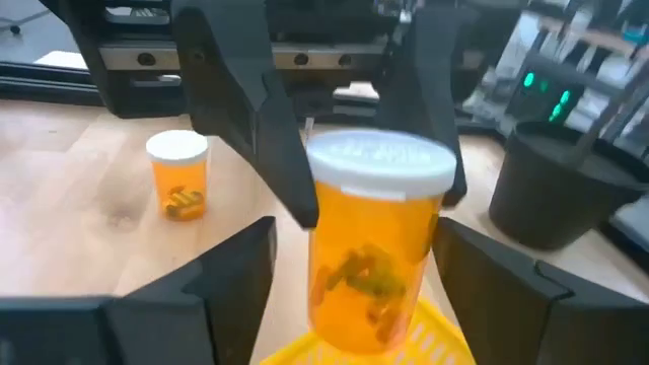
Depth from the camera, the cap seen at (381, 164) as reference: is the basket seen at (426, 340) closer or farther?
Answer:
farther
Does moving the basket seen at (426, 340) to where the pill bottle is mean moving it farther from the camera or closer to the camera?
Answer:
closer
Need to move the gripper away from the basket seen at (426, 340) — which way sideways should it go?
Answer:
left
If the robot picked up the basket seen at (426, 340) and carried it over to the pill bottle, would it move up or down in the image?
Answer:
up
